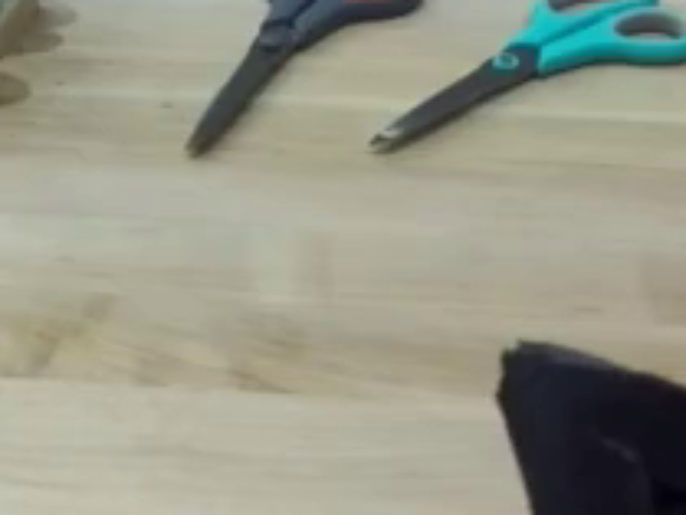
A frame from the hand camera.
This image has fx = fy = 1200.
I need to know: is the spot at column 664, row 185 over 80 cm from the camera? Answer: no
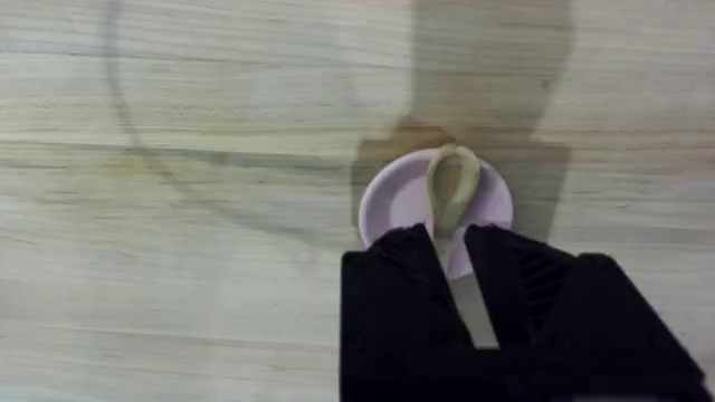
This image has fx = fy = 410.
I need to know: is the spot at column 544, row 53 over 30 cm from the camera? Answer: no
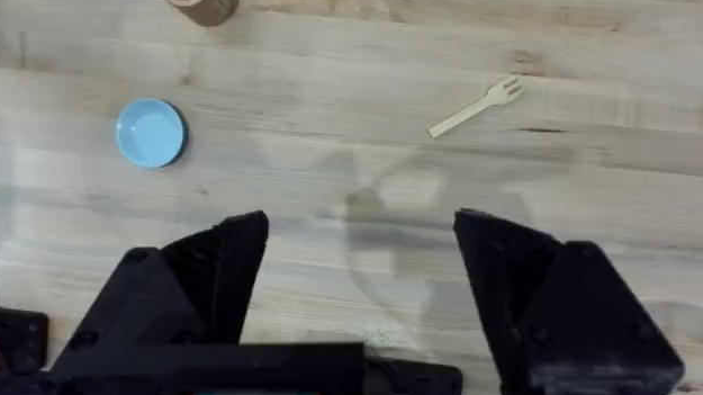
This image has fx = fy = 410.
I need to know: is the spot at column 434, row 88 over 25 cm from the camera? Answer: yes
